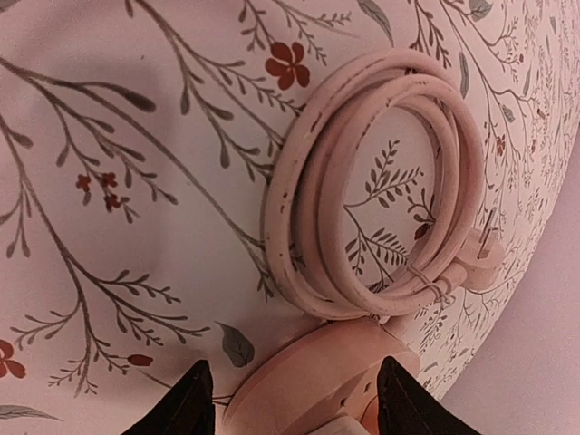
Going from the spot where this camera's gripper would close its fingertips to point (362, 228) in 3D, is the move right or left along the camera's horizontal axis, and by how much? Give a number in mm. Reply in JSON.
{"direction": "right", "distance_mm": 26}

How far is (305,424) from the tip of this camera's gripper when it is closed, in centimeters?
2.5

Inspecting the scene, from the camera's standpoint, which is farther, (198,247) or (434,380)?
(434,380)

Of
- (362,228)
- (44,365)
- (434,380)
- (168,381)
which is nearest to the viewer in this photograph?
(44,365)

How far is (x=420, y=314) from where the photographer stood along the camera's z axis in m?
0.18

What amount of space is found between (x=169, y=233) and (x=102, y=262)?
20 millimetres

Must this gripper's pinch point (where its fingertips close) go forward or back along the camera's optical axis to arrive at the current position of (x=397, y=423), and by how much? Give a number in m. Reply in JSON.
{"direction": "back", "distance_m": 0.019}

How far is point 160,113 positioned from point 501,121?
0.624 feet

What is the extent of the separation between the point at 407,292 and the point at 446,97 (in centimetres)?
9.0

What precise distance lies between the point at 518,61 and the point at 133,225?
236mm

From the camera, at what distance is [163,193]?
0.07 meters

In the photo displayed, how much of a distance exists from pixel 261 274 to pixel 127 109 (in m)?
0.06

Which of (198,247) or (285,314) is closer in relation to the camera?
(198,247)

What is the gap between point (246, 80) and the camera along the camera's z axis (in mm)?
73

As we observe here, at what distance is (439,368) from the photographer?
263 millimetres

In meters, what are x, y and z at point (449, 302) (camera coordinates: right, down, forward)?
(0.117, 0.064, 0.202)

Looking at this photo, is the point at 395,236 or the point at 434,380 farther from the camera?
the point at 434,380

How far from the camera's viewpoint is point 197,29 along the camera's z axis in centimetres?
6.2

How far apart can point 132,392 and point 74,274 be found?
0.168 ft

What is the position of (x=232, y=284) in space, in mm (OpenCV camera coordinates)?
(-18, 21, 93)

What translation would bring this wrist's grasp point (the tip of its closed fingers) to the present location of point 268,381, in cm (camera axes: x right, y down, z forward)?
(-1.0, 1.1, 1.4)

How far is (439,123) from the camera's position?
11.4cm

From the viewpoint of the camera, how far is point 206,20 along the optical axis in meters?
0.06

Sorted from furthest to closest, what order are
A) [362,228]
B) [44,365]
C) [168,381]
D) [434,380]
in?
[434,380], [362,228], [168,381], [44,365]

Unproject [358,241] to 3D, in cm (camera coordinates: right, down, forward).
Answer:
(2.6, 1.0, 11.7)

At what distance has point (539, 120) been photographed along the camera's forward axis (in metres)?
0.21

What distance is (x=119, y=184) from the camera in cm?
6.6
